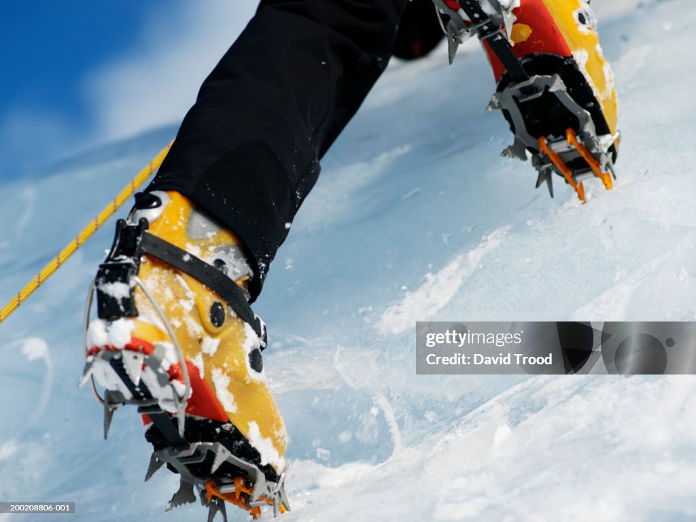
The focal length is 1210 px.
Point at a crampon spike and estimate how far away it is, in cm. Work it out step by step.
Pixel: (561, 168)
Edges: (539, 138), (586, 202)
Span in the image = sqrt((586 - 539)^2 + (202 - 138)^2) = 79 px
True span: about 7.2 cm
Distance = focal length * true span / span in the image = 1210 * 7.2 / 79 = 110.3 cm
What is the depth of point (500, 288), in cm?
107.4
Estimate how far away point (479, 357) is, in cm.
100.5
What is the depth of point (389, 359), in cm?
105.2
